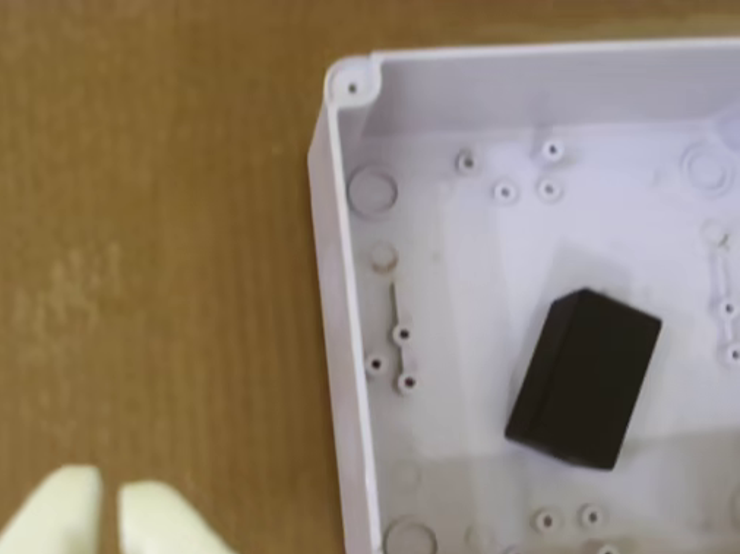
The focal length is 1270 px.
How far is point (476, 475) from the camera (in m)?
0.291
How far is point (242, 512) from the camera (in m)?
0.289
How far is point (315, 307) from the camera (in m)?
0.296
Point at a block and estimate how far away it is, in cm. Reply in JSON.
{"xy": [584, 379], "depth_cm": 27.7}
